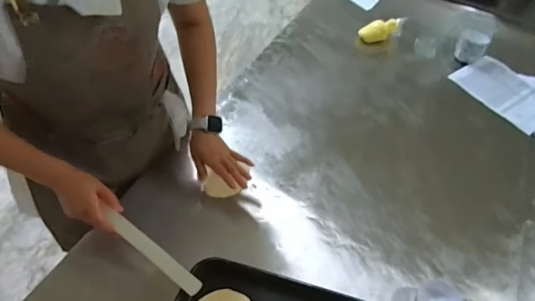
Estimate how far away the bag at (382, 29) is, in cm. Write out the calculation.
Edges: (357, 34), (401, 26)
Physical span ≈ 14.7 cm
Span in pixels = √((401 − 357)² + (34 − 26)²) = 45 px
Focal length ≈ 370 px
Depth = focal length × physical span ÷ span in pixels = 370 × 14.7 ÷ 45 = 120.9 cm
